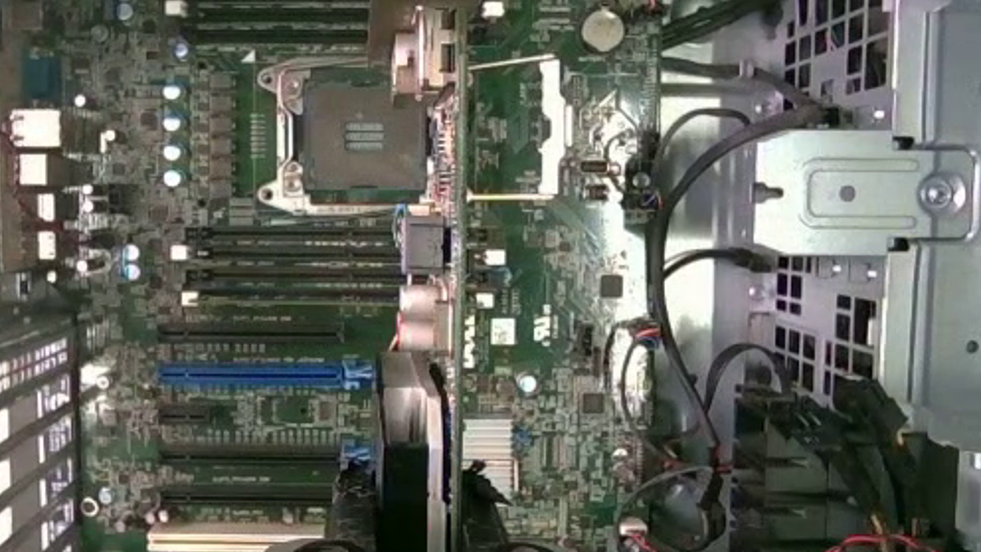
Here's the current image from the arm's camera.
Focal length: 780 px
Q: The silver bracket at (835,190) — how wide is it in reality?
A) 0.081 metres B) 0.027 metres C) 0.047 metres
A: C
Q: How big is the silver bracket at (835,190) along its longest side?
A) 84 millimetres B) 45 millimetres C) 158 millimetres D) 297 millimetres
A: A
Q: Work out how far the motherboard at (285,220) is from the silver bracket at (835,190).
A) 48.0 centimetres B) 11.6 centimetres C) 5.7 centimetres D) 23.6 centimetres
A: D
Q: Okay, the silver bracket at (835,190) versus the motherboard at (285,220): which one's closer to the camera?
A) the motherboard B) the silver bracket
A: B
